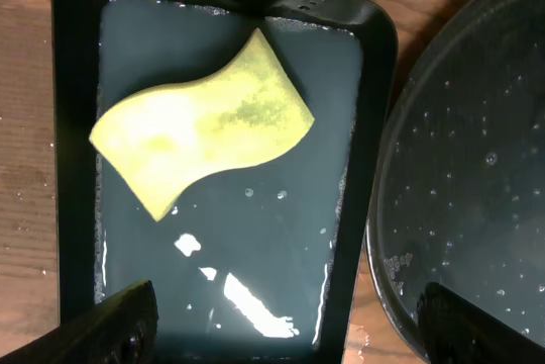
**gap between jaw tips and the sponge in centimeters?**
13.1

